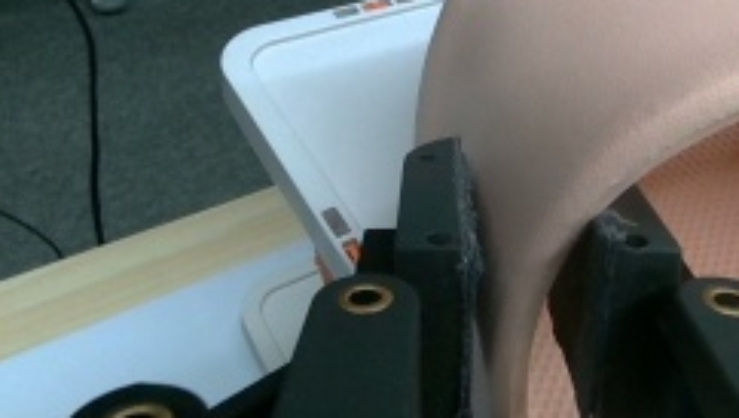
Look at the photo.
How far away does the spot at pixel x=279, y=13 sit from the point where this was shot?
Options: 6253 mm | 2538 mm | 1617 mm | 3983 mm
1617 mm
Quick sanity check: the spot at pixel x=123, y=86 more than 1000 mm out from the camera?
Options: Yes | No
Yes
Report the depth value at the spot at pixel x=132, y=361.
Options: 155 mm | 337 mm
337 mm
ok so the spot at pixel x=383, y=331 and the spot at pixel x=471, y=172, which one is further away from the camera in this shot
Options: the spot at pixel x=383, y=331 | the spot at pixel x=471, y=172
the spot at pixel x=471, y=172
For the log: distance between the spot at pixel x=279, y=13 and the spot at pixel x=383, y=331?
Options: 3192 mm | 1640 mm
1640 mm
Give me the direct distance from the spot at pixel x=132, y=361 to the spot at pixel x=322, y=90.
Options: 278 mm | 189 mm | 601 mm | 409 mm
189 mm
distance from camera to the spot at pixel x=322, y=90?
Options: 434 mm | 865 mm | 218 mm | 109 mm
218 mm
